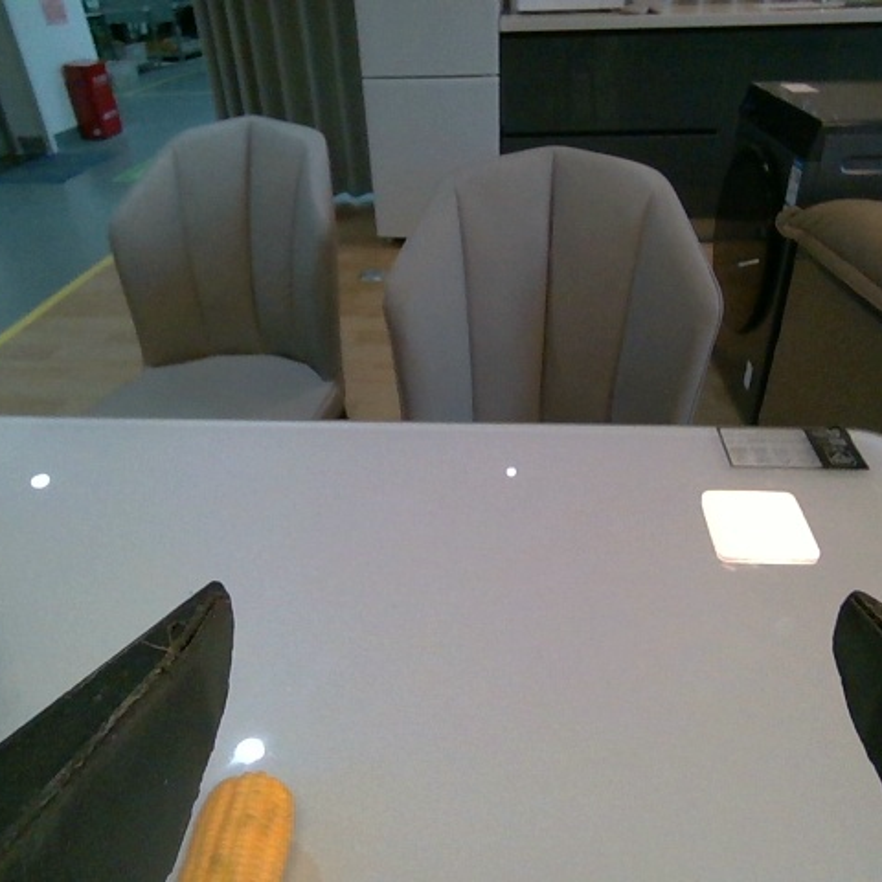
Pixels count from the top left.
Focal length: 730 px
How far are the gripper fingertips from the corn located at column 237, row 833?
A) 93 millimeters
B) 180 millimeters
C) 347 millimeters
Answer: C
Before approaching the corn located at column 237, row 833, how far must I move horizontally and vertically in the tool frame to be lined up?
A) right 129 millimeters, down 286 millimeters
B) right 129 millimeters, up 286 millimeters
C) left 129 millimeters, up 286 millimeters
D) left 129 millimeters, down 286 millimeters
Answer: D
